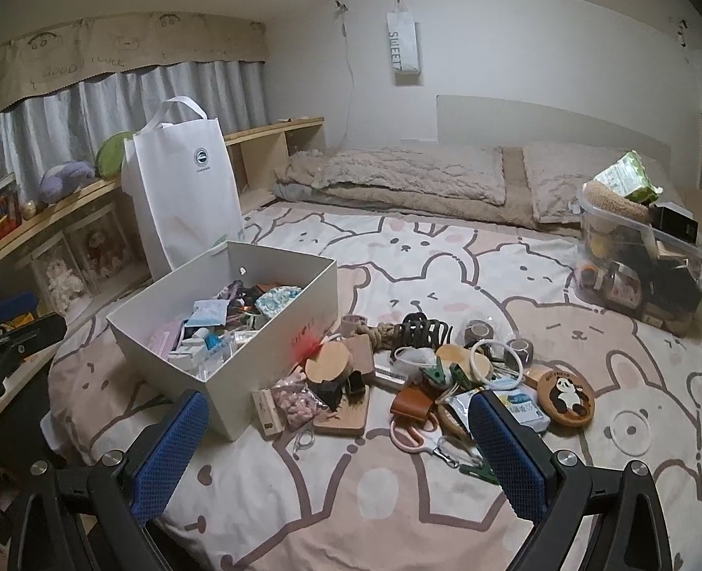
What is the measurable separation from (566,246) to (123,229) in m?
1.220

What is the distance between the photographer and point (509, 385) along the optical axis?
343 millimetres

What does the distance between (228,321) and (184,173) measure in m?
0.339

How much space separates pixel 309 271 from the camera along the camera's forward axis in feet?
1.787

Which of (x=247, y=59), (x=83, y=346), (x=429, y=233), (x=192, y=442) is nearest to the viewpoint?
(x=192, y=442)

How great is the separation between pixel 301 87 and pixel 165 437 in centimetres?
165.2

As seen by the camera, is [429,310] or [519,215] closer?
[429,310]

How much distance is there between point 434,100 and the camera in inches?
44.85

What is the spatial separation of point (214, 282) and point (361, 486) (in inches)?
19.09

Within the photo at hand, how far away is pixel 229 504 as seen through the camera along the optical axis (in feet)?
0.828

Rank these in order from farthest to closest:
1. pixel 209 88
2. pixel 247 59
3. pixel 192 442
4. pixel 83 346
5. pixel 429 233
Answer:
pixel 247 59 > pixel 209 88 > pixel 429 233 > pixel 83 346 > pixel 192 442

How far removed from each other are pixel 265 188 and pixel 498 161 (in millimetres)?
969

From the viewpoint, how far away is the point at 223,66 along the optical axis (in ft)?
3.505

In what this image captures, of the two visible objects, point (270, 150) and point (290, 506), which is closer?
point (290, 506)

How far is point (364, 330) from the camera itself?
0.456 m

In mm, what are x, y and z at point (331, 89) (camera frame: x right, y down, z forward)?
(-85, -958, 1280)

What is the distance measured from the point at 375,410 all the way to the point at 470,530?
197mm

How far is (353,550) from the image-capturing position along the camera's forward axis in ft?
0.688

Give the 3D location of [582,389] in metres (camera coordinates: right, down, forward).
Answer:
(0.321, 0.136, 0.316)

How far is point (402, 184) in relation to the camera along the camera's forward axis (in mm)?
977

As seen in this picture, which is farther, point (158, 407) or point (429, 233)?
point (429, 233)

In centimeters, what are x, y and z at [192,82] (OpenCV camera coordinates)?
(-65.3, -87.2, 96.3)

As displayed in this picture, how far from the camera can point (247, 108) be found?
1.298 meters
